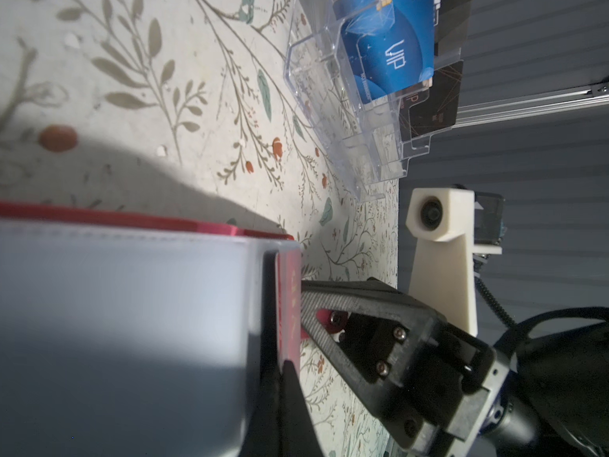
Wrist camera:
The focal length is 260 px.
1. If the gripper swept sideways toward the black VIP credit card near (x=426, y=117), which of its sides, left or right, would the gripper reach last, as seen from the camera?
Right
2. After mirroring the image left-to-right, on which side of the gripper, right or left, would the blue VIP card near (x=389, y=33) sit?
Left
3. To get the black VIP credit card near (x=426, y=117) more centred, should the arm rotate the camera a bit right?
Yes
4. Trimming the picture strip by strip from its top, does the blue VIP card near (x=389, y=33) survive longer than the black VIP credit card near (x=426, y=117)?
No
